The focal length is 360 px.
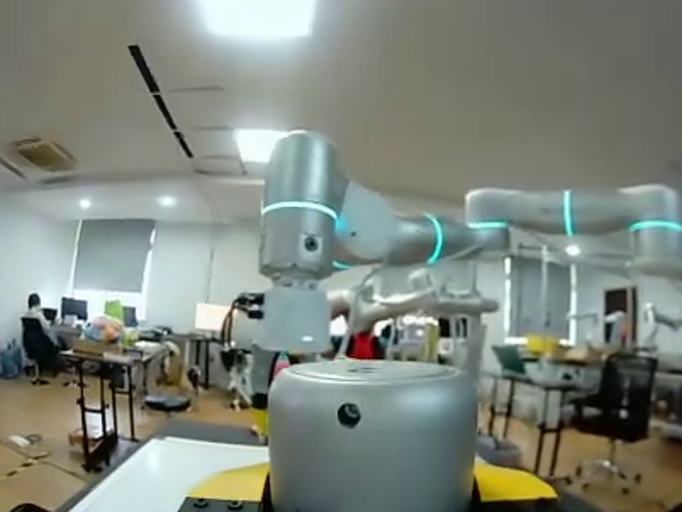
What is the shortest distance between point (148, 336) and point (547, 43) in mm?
4822

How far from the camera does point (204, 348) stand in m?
4.372

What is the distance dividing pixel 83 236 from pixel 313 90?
409.8cm

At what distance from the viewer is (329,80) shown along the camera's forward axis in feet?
7.709

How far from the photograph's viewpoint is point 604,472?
167.6 cm

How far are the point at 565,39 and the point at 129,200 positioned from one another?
4.902 metres

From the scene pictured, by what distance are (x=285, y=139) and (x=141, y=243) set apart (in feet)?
16.005

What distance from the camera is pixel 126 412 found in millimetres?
2589

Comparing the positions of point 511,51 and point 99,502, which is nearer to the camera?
point 99,502

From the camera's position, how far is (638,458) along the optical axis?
1.822m

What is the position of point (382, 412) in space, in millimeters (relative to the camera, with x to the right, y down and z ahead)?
(8, 30, 65)

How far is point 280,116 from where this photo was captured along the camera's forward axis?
283.3 centimetres

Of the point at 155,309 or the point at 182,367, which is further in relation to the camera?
the point at 155,309

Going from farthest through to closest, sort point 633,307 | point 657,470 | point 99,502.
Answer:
point 633,307 → point 657,470 → point 99,502

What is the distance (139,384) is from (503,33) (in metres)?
4.079

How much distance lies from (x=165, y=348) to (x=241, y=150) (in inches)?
76.94

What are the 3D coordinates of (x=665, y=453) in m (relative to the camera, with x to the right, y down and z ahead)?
(2.798, 1.589, 1.775)

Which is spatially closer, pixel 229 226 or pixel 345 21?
pixel 345 21

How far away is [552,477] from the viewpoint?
1.764 m

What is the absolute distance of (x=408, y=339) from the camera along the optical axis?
474.0 cm

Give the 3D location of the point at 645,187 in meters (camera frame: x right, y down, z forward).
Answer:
(0.596, -0.170, 0.522)

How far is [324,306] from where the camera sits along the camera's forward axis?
1.414 ft

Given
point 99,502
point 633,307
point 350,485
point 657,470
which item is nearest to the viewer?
point 350,485
